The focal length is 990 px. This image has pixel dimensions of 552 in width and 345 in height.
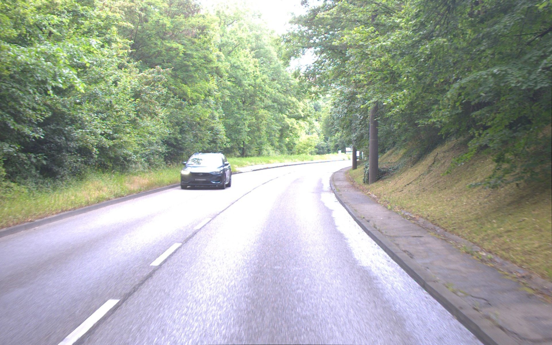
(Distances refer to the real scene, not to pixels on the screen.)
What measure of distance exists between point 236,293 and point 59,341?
119 inches

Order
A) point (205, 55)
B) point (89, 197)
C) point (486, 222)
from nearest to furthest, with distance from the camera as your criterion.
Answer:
point (486, 222)
point (89, 197)
point (205, 55)

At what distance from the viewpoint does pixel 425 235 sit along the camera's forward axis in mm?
16872

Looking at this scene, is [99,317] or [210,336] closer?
[210,336]

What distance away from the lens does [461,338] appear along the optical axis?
323 inches

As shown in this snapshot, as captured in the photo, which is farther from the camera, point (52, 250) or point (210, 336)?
point (52, 250)

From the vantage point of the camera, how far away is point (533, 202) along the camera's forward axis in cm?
1709

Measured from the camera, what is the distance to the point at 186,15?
53310 mm

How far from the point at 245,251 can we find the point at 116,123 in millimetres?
18671

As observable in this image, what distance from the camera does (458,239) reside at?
1601 cm

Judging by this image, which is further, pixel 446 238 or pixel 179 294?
pixel 446 238

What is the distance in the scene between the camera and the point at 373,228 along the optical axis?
18817 millimetres

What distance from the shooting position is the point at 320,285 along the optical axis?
450 inches

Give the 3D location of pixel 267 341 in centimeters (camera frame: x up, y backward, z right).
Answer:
(-140, -804, -5)

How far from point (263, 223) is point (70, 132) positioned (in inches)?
408

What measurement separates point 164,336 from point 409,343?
201 cm

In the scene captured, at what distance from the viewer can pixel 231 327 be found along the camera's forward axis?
28.7 ft

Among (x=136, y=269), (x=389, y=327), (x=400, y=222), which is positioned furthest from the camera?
(x=400, y=222)

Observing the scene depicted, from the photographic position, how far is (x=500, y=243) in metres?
14.1

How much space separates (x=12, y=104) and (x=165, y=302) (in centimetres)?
1709

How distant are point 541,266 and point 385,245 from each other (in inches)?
191

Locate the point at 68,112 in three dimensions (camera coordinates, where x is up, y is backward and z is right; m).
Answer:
(1.58, -27.76, -5.78)

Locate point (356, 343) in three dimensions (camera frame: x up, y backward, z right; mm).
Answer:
(-1396, -7949, 660)
